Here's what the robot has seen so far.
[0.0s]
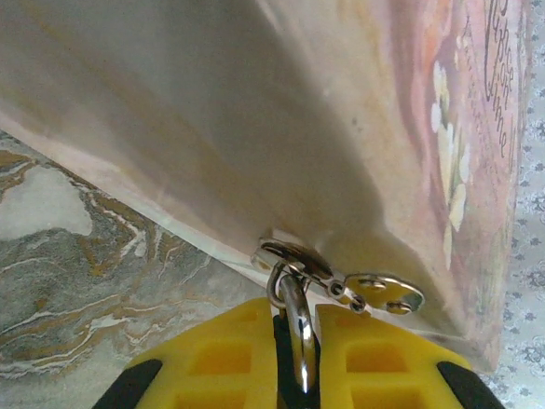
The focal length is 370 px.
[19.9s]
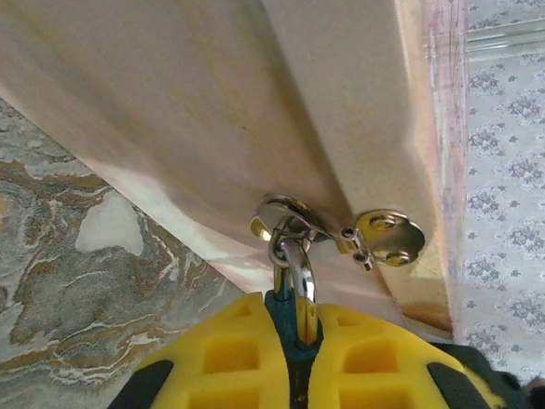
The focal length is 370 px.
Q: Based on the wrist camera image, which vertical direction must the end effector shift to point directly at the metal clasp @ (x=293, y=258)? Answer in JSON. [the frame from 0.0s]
{"estimate": "up"}
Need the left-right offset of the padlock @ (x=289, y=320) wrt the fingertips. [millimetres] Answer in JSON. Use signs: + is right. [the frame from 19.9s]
{"right_mm": -2}
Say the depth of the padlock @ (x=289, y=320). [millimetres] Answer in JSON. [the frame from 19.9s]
{"estimate_mm": 84}
